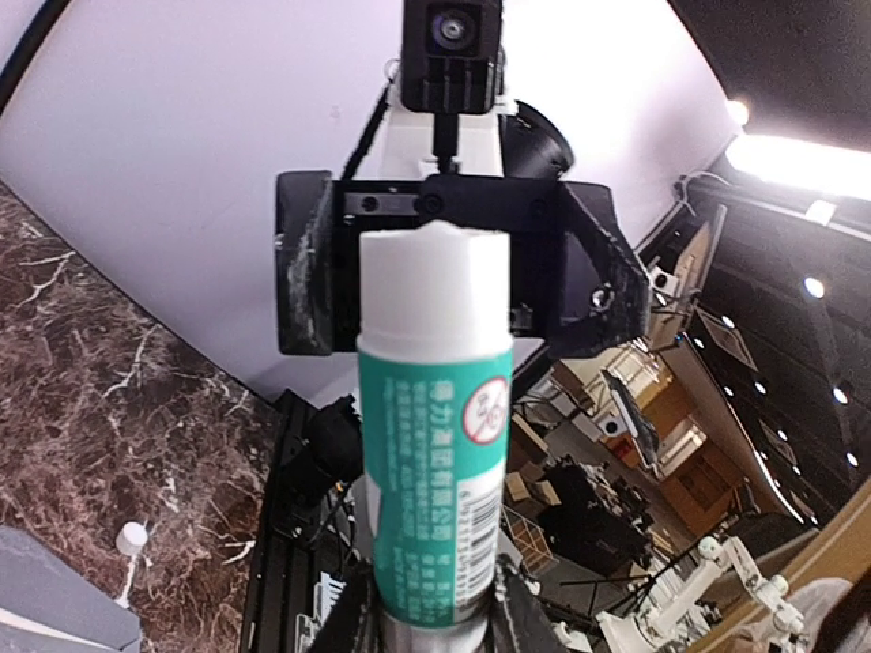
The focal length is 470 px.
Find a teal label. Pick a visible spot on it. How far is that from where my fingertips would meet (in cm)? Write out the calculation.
Where the fingertips would meet: pixel (435, 576), depth ~ 9.2 cm
Teal label: pixel (433, 418), depth ~ 6.2 cm
Ahead = object depth - fingertip depth = 6.2 - 9.2 = -3.0 cm
Right of the fingertips ~ -0.1 cm
Down from the fingertips ~ -4.2 cm
Straight-line distance = sqrt(ahead**2 + right**2 + down**2) = sqrt((-3.0)**2 + (-0.1)**2 + (-4.2)**2) = 5.2 cm
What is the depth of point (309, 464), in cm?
53.7
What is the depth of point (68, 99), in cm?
52.5
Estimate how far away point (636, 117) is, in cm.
65.4
